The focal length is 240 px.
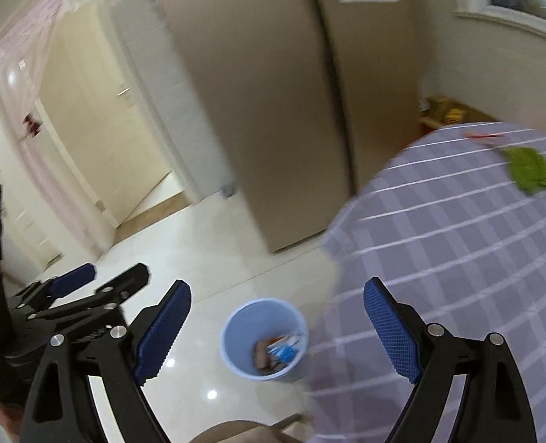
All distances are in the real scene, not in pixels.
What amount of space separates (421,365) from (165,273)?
54.17 inches

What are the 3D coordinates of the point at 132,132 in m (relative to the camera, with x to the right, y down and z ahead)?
(-1.261, -0.786, 1.792)

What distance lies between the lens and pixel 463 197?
7.08 inches

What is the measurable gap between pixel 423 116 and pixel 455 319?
4.307ft

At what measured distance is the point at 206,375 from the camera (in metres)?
0.780

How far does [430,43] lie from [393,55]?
58.8 cm

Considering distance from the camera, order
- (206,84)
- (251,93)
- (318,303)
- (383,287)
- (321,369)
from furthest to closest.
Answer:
(318,303), (251,93), (206,84), (321,369), (383,287)

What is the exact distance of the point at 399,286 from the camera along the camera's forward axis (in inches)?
5.85

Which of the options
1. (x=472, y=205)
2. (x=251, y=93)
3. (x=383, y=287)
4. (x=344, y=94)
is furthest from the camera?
(x=344, y=94)

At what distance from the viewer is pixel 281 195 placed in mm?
923

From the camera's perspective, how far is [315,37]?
593 mm

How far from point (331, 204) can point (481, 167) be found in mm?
838

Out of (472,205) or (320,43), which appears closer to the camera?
(472,205)

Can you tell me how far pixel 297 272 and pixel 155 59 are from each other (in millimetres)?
1369

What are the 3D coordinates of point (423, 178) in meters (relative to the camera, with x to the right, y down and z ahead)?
(0.156, -0.044, 0.214)

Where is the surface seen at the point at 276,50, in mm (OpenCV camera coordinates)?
(7, -508, 588)

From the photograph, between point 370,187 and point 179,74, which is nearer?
point 370,187

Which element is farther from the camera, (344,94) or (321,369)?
(344,94)

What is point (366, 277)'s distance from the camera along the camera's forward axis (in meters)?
0.164

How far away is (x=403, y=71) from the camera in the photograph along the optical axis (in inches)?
28.89

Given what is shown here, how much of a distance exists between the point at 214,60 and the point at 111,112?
165.8 centimetres

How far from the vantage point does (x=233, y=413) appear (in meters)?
0.651

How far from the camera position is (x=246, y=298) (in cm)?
100.1
